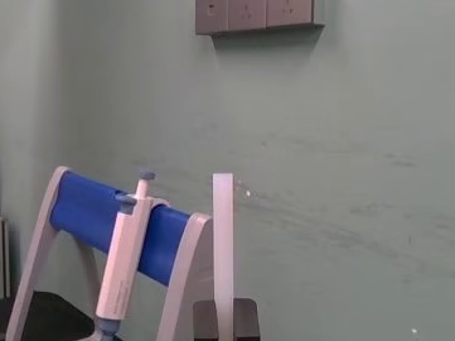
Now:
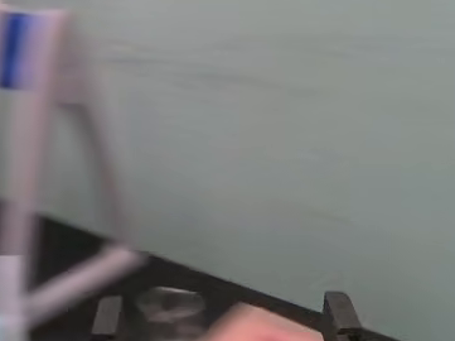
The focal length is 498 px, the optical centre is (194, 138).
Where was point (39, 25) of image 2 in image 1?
[186, 232]
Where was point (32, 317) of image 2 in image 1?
out of view
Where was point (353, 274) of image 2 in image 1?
out of view
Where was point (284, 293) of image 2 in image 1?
out of view
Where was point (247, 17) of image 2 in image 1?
[376, 185]
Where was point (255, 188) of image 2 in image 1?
out of view
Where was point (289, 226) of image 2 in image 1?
out of view
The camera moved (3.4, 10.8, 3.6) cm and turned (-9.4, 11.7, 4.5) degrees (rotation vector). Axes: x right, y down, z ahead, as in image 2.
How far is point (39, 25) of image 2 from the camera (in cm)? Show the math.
Same point in image 1: (186, 232)
Lens distortion: small
Without the rotation = (186, 232) rotated by (9.4, -11.7, -4.5) degrees = (88, 155)
Parallax in y = 155 - 25 = 130 px
Pixels from centre = 155 - 138 = 17 px
Depth = (focal length × move down - pixels from centre × move ahead) / parallax = (498 × 10.8 - 17 × 3.6) / 130 = (5378.4 - 61.2) / 130 = 5317.2 / 130 = 40.9 cm
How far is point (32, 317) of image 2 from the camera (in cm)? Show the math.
Same point in image 1: out of view, so can't triangulate
Depth by eye ≈ 43.6 cm
